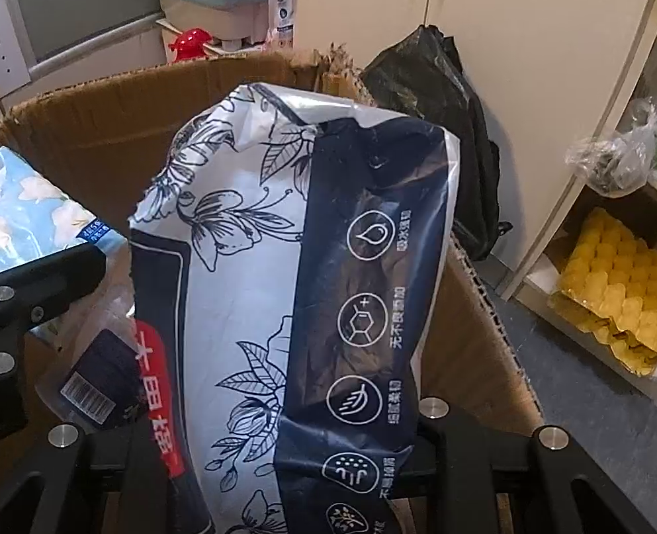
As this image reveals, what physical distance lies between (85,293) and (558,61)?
61.1cm

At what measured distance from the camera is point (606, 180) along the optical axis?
18.37 inches

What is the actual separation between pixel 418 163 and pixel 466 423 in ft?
0.180

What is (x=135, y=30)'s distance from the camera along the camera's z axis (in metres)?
1.050

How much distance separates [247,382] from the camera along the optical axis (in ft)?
0.225

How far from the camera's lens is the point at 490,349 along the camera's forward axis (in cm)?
12.1

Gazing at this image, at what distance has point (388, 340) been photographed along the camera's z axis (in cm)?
7.2

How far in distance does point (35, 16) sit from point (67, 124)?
1.092 meters

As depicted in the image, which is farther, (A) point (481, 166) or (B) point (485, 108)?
(B) point (485, 108)

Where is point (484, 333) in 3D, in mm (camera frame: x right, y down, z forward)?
(50, 22, 123)

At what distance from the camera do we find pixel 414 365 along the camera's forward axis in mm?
74

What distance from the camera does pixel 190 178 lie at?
2.58 inches

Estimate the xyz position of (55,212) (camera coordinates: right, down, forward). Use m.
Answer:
(-0.099, -0.018, 0.124)

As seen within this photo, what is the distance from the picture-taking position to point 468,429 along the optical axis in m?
0.078

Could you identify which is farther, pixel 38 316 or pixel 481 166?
pixel 481 166

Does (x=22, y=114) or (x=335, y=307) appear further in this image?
(x=22, y=114)

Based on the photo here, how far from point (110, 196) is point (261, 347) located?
252 millimetres

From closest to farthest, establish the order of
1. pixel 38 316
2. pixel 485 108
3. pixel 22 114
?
1. pixel 38 316
2. pixel 22 114
3. pixel 485 108

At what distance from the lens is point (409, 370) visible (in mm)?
73

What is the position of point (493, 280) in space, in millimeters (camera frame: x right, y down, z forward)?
(354, 34, 833)

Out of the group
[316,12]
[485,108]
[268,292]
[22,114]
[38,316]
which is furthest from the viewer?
[316,12]

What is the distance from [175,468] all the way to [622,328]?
0.811m

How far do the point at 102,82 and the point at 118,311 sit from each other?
13.6 centimetres
